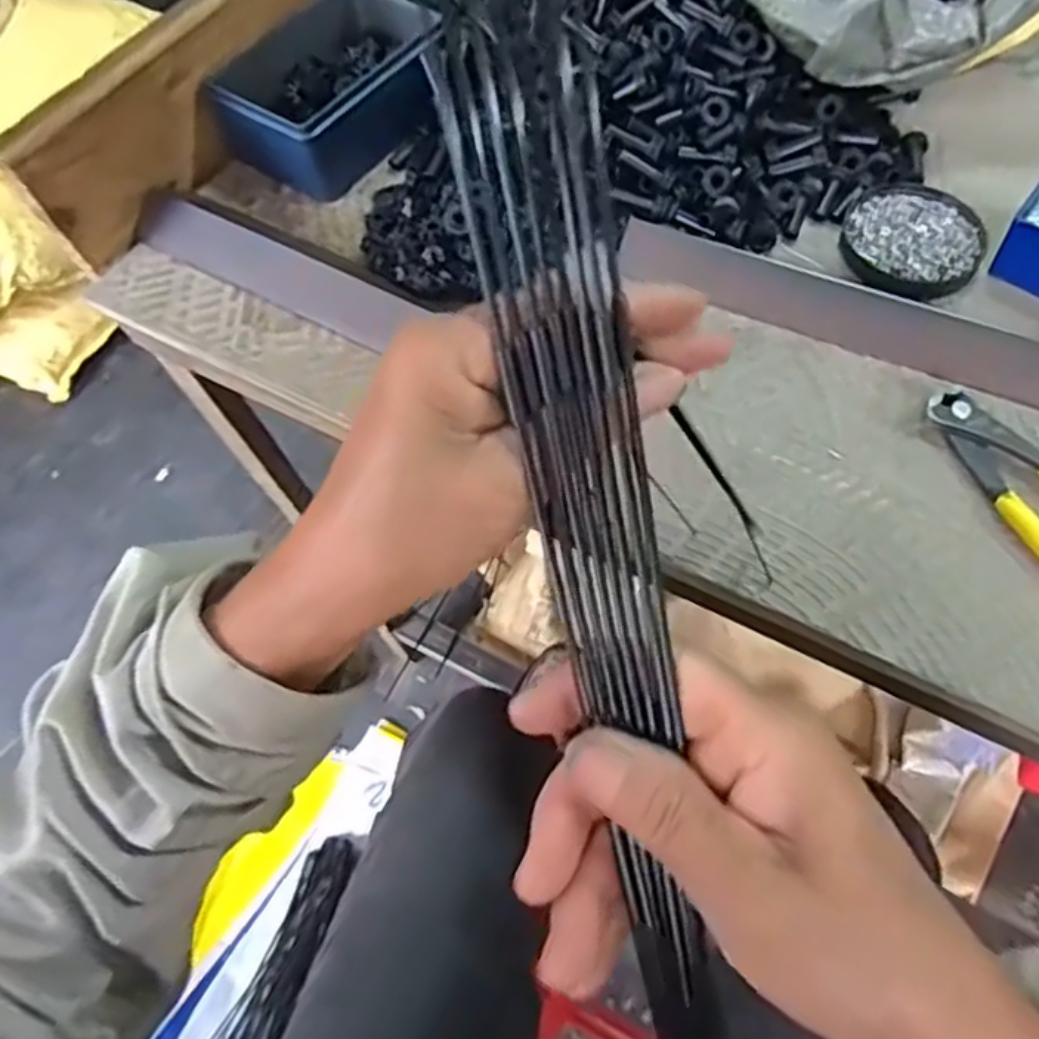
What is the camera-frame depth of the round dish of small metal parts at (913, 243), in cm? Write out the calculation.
Opposite edges: (839, 243), (987, 243)
Actual size across the line of sight ≈ 9.2 cm
Size in the image = 987 - 839 = 148 px
Focal length ≈ 850 px
Distance = focal length * actual size / size in the image = 850 * 9.2 / 148 = 52.8 cm
